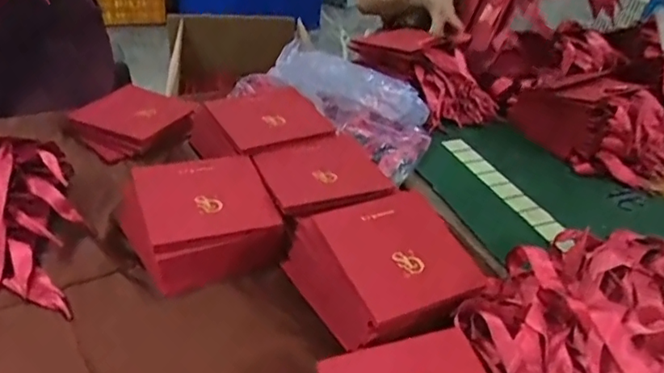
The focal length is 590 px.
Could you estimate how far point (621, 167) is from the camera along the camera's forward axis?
2.881 feet

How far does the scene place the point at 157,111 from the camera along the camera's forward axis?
0.875m

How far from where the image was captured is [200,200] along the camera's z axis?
2.161 feet

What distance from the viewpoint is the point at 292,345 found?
22.54 inches

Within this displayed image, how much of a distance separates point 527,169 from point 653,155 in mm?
196

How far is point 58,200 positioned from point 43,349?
18.5cm

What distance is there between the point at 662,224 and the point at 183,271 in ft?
2.162

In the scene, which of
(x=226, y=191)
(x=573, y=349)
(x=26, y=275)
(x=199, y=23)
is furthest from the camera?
(x=199, y=23)

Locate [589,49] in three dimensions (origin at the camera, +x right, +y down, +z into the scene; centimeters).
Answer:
(49.9, -26.5, 114.2)

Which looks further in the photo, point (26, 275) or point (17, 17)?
point (17, 17)

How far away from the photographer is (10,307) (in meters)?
0.574

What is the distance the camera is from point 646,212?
0.833m

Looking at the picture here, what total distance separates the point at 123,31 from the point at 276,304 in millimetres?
2328

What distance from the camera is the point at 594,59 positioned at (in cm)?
113.8

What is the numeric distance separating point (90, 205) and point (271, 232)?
0.241 metres

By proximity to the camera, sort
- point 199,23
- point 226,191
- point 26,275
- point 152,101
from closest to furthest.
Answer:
point 26,275, point 226,191, point 152,101, point 199,23

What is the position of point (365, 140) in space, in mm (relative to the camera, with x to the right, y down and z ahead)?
(47, -66, 834)

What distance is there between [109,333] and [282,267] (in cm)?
19.0

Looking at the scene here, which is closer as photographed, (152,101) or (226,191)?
(226,191)

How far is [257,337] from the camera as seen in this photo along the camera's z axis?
57.8 cm

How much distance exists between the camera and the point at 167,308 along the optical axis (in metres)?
0.603

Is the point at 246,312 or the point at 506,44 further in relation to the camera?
the point at 506,44

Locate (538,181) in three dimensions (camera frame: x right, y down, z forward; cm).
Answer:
(31.6, -0.8, 90.3)
